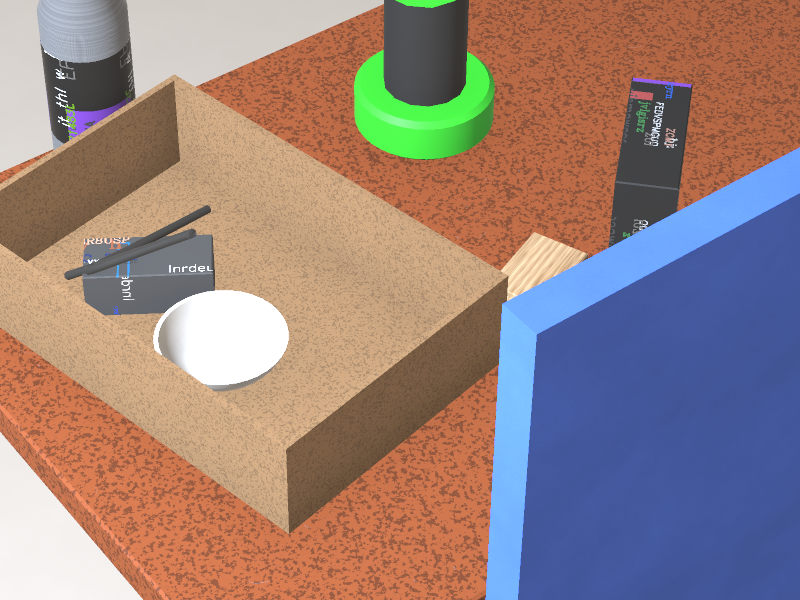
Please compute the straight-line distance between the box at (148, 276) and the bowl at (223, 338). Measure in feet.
0.2

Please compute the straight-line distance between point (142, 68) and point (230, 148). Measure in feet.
5.3

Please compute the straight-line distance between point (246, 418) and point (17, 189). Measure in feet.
0.9

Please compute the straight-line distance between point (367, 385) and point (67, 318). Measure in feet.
0.7

